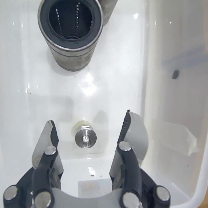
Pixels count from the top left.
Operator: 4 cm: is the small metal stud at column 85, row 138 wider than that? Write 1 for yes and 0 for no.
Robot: 0
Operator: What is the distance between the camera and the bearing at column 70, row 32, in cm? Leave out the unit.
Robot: 13.3
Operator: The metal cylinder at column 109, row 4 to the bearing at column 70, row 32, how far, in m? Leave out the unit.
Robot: 0.050
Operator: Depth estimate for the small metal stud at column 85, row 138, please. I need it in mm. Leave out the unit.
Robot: 131
